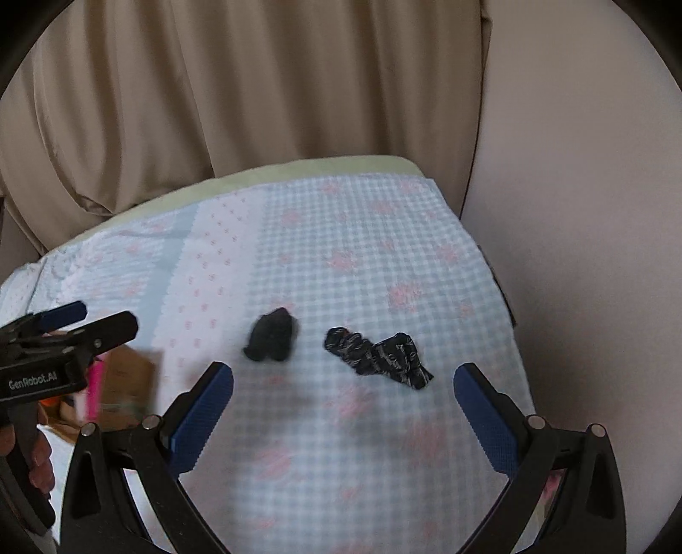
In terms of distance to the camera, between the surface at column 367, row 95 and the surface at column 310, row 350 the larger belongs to the surface at column 367, row 95.
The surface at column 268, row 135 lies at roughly 634 millimetres from the camera.
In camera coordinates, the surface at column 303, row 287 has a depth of 384 millimetres.
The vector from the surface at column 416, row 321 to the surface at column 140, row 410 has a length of 418 millimetres.
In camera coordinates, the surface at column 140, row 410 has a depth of 265 millimetres.
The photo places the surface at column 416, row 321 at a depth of 331 millimetres.
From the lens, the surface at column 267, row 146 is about 664 millimetres away.
